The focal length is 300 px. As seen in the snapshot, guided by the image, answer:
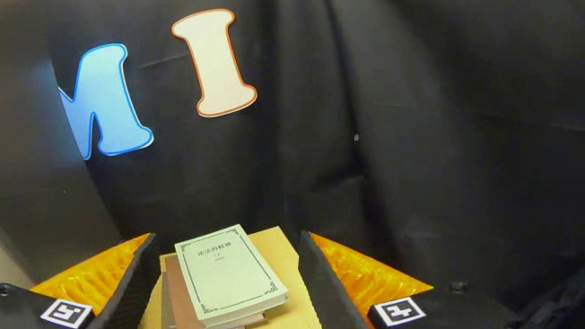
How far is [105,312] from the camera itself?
7.2 cm

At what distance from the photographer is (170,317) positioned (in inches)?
18.19

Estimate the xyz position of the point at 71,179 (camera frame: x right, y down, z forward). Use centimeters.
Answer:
(-36.9, 4.5, 38.4)

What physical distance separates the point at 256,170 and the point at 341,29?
0.502m

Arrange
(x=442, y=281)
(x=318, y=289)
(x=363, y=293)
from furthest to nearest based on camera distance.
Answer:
(x=442, y=281) → (x=318, y=289) → (x=363, y=293)

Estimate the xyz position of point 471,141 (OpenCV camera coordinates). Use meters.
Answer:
(0.432, -0.041, 0.588)

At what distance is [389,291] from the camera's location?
101 mm

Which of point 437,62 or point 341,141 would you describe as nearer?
point 437,62

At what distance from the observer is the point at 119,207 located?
66.1 centimetres

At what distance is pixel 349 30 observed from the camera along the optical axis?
0.669 metres

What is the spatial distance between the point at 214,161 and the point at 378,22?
23.19 inches

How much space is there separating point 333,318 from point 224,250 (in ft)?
1.751

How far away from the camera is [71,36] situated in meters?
0.462

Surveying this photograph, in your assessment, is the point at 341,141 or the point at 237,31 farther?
the point at 341,141

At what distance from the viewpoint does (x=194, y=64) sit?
0.639m

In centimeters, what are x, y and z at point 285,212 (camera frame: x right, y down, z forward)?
(-1.7, 17.0, 89.8)

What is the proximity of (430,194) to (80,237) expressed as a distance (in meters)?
0.792

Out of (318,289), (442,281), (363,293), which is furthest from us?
(442,281)

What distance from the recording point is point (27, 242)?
0.216m

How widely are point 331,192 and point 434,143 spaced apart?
0.357m

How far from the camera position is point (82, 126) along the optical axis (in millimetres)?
549

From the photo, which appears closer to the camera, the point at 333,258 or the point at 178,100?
the point at 333,258

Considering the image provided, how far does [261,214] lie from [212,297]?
0.414m
